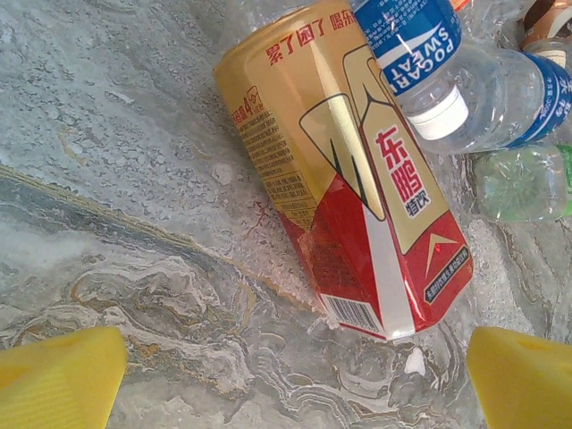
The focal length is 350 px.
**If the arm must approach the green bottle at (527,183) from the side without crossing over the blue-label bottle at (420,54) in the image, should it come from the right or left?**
Right

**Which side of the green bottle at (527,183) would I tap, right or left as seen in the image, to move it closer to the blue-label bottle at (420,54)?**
Right

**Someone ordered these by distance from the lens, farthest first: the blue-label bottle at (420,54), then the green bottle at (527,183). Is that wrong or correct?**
Wrong

